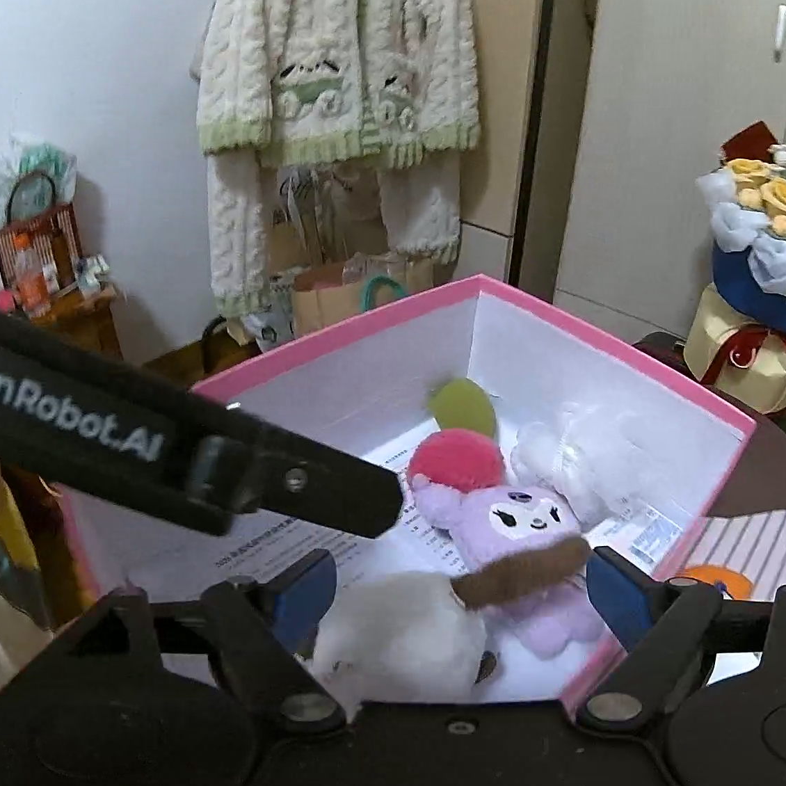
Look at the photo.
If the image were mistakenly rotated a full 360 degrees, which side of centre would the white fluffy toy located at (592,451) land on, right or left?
right

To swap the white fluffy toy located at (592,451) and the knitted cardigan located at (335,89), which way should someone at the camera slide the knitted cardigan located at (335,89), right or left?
right

